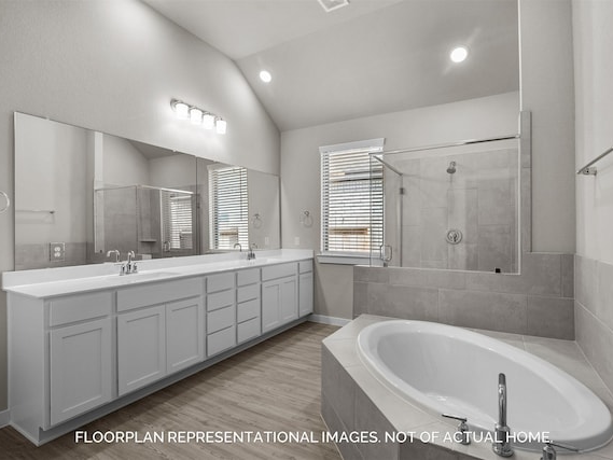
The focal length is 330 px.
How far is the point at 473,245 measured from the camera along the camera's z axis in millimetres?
2559

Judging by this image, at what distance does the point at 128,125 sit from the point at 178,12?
120cm

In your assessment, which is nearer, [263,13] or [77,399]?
[77,399]

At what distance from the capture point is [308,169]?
4322mm

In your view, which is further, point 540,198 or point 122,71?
point 122,71

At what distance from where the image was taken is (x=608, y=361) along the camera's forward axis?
140 centimetres

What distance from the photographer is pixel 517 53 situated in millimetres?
2848

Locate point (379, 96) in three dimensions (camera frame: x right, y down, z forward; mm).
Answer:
(834, -1513, 3659)

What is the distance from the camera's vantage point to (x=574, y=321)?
1974mm

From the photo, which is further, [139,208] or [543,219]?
[139,208]

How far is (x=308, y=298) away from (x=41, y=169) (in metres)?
2.92

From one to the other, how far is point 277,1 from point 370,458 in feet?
11.2

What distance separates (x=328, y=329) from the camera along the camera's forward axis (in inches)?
154

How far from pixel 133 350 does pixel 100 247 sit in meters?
0.87

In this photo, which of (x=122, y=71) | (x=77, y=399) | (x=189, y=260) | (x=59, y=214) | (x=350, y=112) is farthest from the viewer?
(x=350, y=112)

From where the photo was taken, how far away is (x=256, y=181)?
165 inches

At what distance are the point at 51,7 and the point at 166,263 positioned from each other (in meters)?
2.04

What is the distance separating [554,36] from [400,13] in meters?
1.34

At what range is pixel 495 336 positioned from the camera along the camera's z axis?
6.86 ft

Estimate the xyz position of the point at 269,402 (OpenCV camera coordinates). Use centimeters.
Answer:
(-25, 120, 226)

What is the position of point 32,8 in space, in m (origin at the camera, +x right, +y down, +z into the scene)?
(-1.79, -1.45, 2.18)

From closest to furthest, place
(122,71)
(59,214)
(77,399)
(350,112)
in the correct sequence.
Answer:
(77,399), (59,214), (122,71), (350,112)

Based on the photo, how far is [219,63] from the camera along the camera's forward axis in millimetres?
3677
